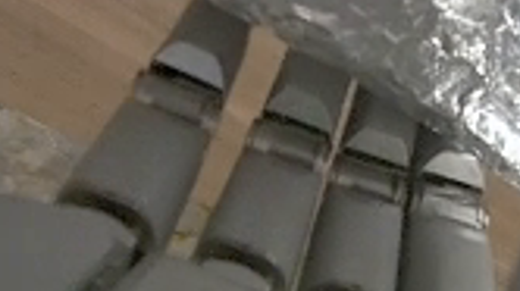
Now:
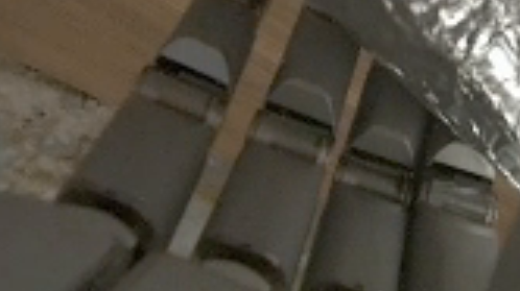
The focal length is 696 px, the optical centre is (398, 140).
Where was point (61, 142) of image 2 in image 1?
out of view
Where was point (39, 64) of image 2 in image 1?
out of view
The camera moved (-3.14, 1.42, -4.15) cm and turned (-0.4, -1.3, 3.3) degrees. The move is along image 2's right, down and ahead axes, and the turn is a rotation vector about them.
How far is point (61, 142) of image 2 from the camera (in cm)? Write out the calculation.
In image 1: out of view, so can't triangulate
Estimated depth ~ 43.8 cm
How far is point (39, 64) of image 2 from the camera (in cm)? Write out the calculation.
In image 1: out of view, so can't triangulate
Estimated depth ~ 43.4 cm
